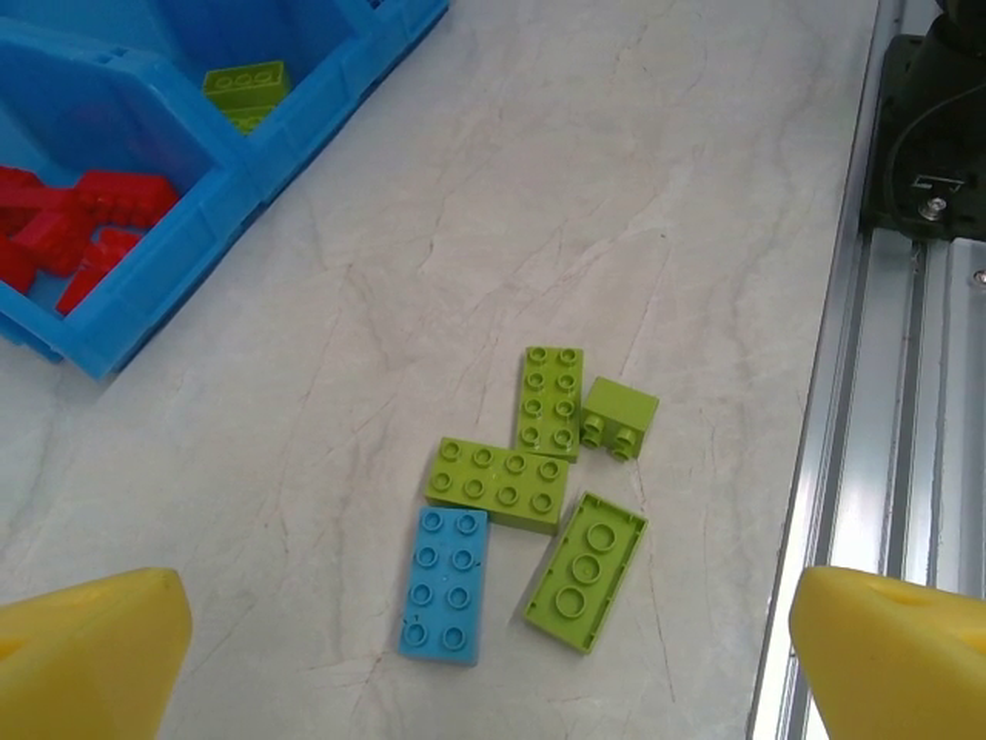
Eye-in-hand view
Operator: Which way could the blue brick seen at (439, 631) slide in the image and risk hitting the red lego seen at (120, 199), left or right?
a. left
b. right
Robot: a
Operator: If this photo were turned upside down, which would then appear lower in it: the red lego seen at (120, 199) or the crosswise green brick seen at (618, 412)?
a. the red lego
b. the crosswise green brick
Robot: a
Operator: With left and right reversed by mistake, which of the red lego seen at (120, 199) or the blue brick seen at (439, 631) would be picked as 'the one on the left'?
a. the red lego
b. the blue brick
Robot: b
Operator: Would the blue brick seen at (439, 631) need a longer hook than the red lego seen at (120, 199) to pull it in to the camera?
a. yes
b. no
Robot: b
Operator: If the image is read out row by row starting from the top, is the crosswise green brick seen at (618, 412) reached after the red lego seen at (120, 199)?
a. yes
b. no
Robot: a
